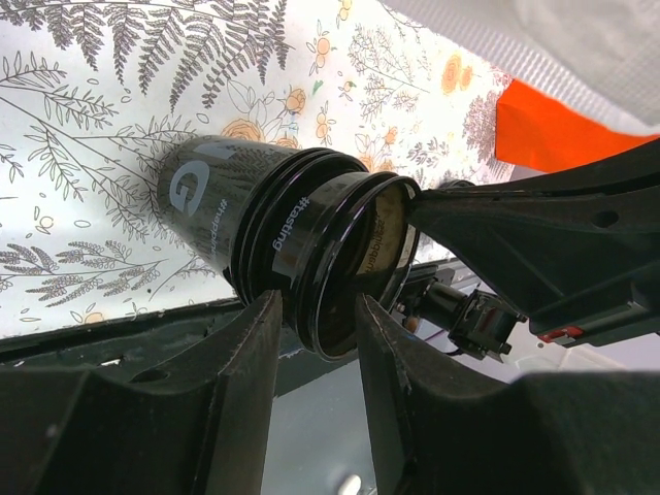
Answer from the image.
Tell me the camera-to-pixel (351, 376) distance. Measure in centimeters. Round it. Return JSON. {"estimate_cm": 55}
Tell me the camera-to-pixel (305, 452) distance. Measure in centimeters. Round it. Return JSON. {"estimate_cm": 54}
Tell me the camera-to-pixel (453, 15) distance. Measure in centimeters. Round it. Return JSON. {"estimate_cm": 6}
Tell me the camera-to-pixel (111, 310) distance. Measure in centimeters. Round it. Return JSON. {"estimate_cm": 24}
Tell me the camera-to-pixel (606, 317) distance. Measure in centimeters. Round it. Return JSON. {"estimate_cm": 17}
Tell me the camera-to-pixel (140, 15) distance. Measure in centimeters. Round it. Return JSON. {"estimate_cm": 19}
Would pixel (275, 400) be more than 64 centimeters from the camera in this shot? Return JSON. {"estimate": false}
